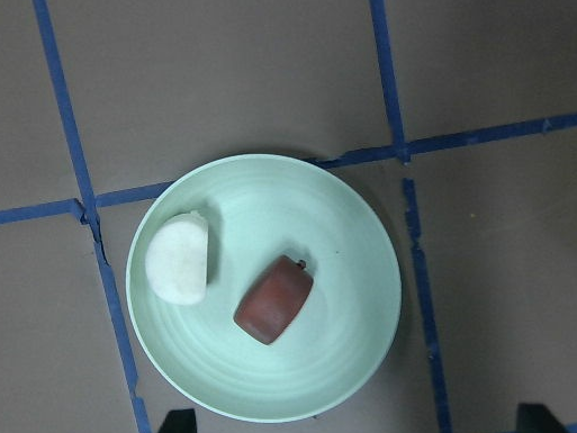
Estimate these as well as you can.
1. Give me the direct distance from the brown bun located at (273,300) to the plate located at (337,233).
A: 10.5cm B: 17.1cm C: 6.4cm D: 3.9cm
C
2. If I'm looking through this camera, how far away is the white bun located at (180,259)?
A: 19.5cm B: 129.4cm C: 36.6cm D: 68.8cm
C
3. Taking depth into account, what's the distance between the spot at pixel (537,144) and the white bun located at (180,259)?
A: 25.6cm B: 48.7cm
A
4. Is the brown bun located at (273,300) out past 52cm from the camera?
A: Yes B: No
B
